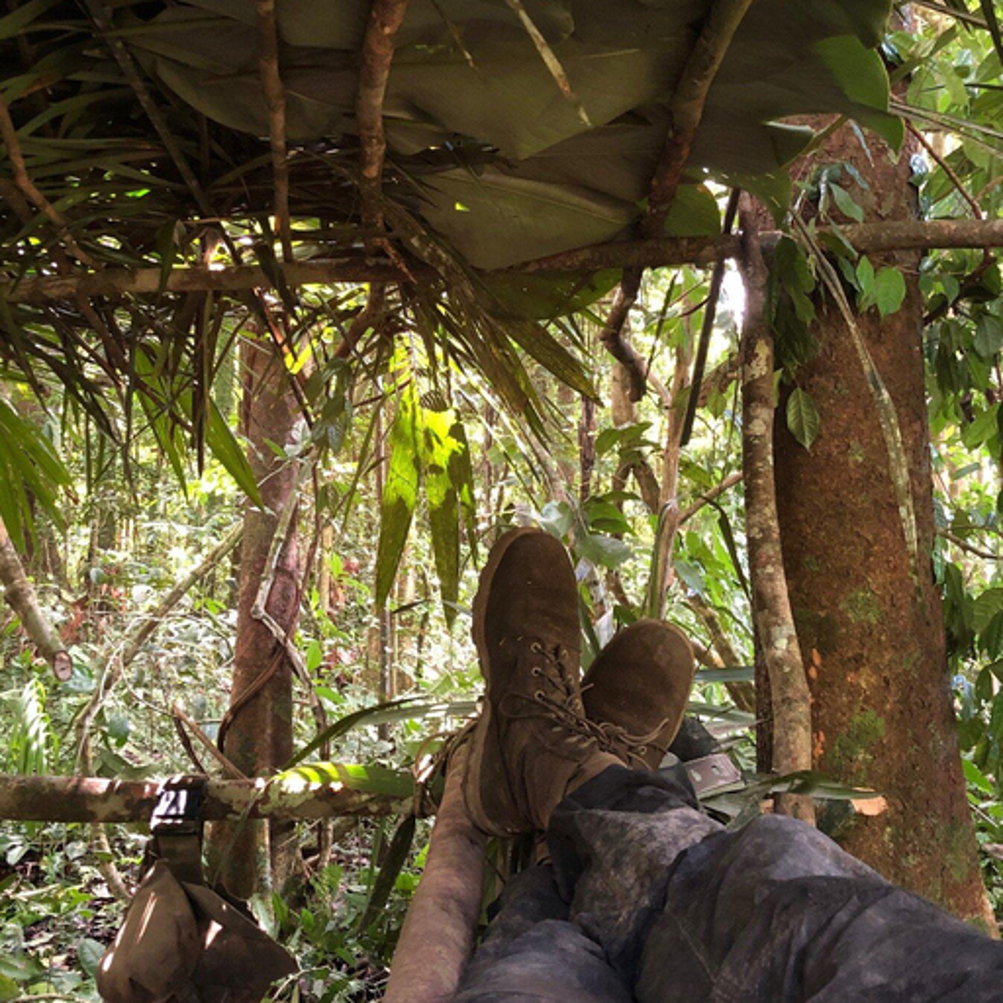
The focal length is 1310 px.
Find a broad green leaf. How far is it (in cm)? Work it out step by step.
Position in the image: (398, 494)
Edges: (382, 604), (412, 388)
Size in pixels = sqrt((412 - 382)^2 + (604 - 388)^2) = 218 px
True size: about 25.1 cm
Depth = focal length * true size / size in pixels = 1310 * 25.1 / 218 = 150.8 cm
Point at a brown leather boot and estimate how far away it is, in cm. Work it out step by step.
Position in the image: (527, 690)
Edges: (527, 831), (531, 529)
Size in pixels = sqrt((531 - 527)^2 + (831 - 529)^2) = 302 px
True size: about 30.4 cm
Depth = focal length * true size / size in pixels = 1310 * 30.4 / 302 = 131.9 cm
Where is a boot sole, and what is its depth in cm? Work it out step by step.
Position in the image: (486, 716)
Edges: (482, 829), (502, 535)
Size in pixels = sqrt((502 - 482)^2 + (829 - 535)^2) = 295 px
True size: about 28.2 cm
Depth = focal length * true size / size in pixels = 1310 * 28.2 / 295 = 125.2 cm
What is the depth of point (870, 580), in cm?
117.5
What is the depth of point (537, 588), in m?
1.451
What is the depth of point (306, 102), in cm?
87.8
